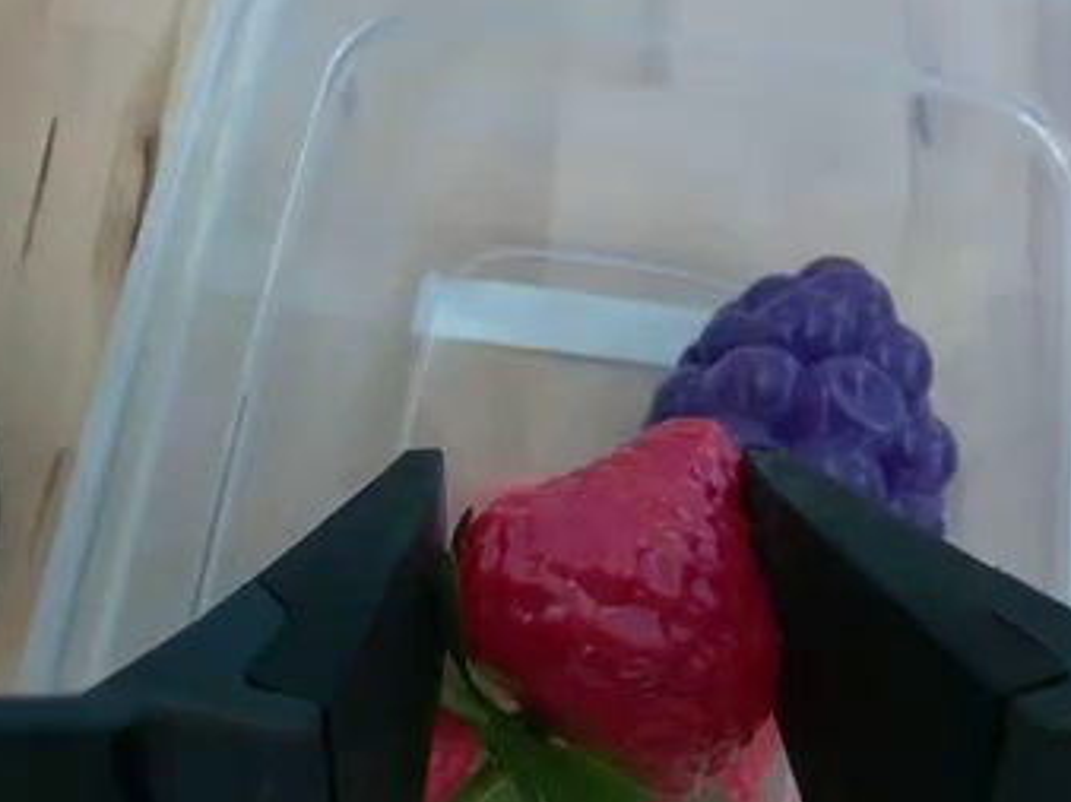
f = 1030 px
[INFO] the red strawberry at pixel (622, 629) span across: 26 millimeters
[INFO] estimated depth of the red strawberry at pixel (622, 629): 85 millimeters
